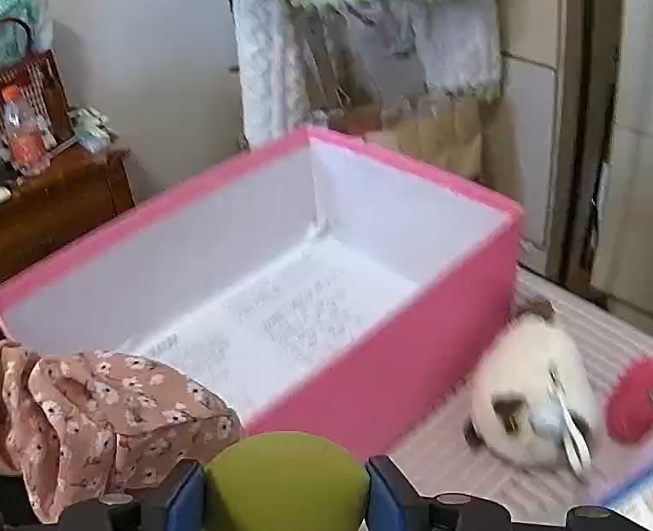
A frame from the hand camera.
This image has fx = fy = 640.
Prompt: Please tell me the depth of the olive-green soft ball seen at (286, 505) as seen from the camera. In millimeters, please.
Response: Relative to the camera, the olive-green soft ball seen at (286, 505) sits at a depth of 142mm.

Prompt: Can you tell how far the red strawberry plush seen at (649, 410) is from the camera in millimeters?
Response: The red strawberry plush seen at (649, 410) appears at a camera distance of 320mm.

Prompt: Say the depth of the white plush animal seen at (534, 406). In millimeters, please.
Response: Relative to the camera, the white plush animal seen at (534, 406) sits at a depth of 311mm.

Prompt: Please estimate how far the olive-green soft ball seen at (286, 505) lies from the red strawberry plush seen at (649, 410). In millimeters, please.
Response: Taking depth into account, the olive-green soft ball seen at (286, 505) and the red strawberry plush seen at (649, 410) are 264mm apart.

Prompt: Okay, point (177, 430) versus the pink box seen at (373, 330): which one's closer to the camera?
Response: Of point (177, 430) and the pink box seen at (373, 330), nearest the camera position is point (177, 430).

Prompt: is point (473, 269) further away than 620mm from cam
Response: no

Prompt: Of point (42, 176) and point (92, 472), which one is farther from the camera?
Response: Measured from the camera, the farther of point (92, 472) and point (42, 176) is point (42, 176).

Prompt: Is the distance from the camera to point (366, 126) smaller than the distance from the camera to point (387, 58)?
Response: yes

